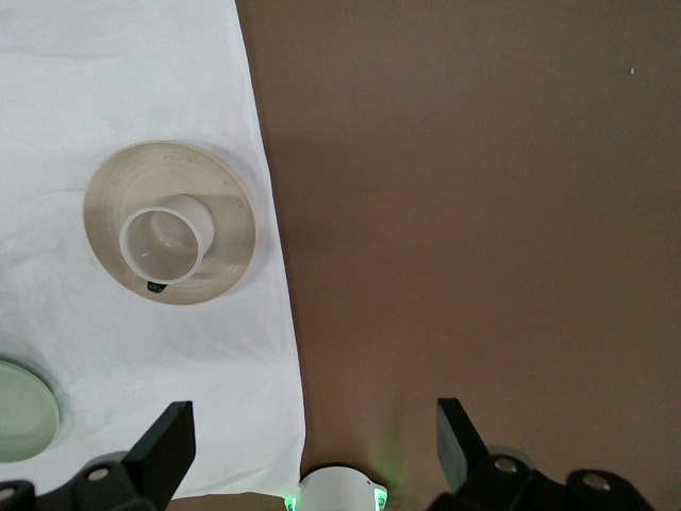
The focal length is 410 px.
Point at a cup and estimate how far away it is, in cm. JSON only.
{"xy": [166, 236], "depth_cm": 56.7}
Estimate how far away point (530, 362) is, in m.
0.66
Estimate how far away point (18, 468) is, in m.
0.70
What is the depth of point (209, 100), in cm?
51.2
